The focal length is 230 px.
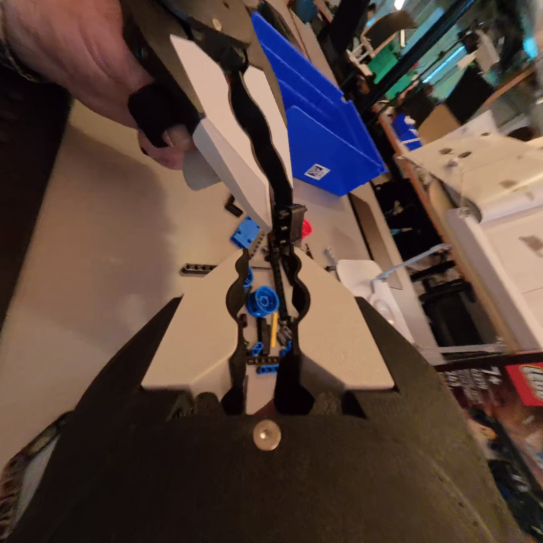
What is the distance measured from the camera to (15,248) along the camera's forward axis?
14.7cm

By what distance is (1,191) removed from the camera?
5.87 inches

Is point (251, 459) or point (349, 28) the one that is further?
point (349, 28)

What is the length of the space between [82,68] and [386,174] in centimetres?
367.1

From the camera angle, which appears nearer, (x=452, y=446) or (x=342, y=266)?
(x=452, y=446)

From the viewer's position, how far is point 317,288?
0.098m

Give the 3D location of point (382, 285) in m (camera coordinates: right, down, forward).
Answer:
(0.226, 0.030, 0.478)

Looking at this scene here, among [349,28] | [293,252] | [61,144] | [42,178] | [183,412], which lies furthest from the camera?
[349,28]

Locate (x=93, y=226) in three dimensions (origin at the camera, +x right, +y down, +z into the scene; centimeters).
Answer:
(-14.6, -3.7, 19.2)

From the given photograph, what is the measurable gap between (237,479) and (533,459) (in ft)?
0.867

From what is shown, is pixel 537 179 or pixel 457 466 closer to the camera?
pixel 457 466

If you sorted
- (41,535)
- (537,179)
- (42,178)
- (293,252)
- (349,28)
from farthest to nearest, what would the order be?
(349,28) → (537,179) → (42,178) → (293,252) → (41,535)

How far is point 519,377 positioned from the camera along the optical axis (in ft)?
0.623

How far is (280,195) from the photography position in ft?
0.494

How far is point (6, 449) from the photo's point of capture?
121 mm

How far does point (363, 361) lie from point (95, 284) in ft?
0.633

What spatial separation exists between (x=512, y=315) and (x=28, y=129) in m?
0.487

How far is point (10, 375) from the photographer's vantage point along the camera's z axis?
13.2 centimetres

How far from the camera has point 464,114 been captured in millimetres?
1579

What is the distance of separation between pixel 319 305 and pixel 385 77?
113.9cm

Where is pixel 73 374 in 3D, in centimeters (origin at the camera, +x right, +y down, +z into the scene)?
(-12.6, 6.6, 14.9)

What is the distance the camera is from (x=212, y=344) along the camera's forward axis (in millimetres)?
74

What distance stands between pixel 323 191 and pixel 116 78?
42.1 cm
